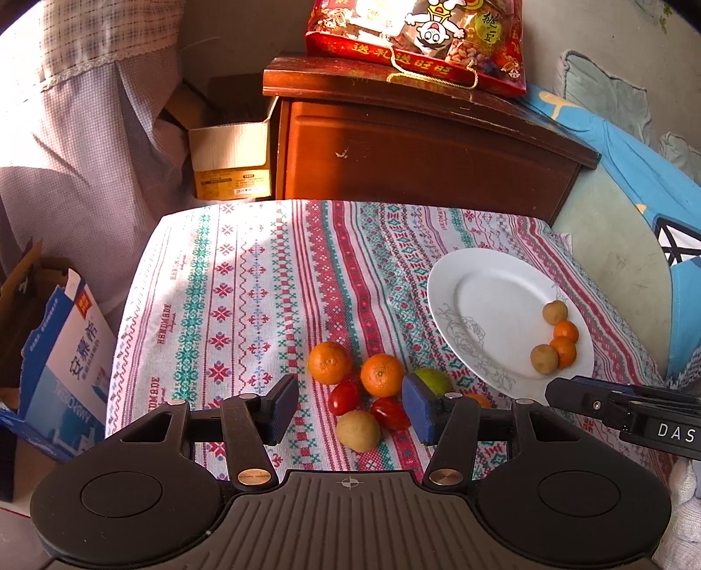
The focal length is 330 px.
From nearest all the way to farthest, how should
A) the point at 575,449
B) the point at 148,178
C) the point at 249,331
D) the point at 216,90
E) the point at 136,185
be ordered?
the point at 575,449
the point at 249,331
the point at 136,185
the point at 148,178
the point at 216,90

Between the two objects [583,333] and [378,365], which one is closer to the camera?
[378,365]

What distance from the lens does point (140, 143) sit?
346mm

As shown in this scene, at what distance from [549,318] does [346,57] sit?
516mm

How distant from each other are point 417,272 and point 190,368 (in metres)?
0.23

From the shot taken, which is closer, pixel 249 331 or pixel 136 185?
pixel 249 331

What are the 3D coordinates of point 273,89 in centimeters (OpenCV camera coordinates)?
(-8.1, -22.0, 27.9)

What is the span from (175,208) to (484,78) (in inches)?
23.07

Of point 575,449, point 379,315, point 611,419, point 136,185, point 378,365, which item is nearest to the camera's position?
point 575,449

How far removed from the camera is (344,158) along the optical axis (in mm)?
362

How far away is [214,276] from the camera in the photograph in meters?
0.29

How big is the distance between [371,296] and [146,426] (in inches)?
9.57

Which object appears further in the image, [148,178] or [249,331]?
[148,178]

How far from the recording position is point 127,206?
0.38 m

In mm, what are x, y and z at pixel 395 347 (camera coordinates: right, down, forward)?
(36, 37, 269)

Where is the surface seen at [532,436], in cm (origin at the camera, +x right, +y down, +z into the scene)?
(4.6, 3.4, 6.9)

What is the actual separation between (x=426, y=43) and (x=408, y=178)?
0.27 metres

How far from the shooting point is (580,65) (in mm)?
443

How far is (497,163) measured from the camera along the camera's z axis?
0.39 m

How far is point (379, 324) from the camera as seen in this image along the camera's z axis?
28.1 cm

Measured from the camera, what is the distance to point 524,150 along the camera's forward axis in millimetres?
370

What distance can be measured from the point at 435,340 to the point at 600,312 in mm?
267

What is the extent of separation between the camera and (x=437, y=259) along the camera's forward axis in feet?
1.17
